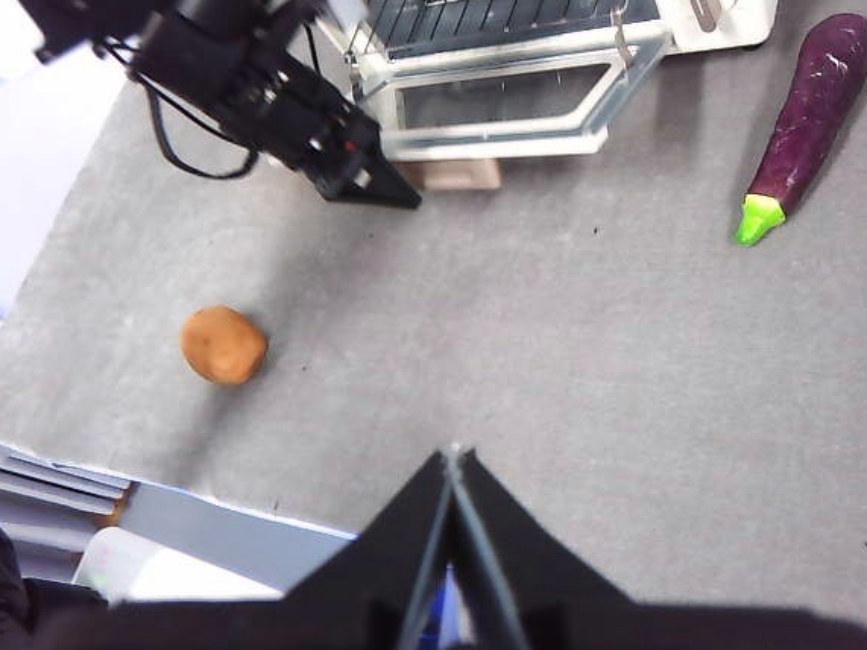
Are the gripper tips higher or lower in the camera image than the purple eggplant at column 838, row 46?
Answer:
lower
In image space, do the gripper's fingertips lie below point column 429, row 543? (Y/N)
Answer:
N
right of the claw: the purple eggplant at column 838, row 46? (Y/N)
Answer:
Y
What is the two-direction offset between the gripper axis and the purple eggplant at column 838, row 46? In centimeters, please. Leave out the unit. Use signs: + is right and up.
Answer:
[24.1, 8.5]
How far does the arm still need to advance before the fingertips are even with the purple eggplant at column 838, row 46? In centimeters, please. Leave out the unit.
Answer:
35.5
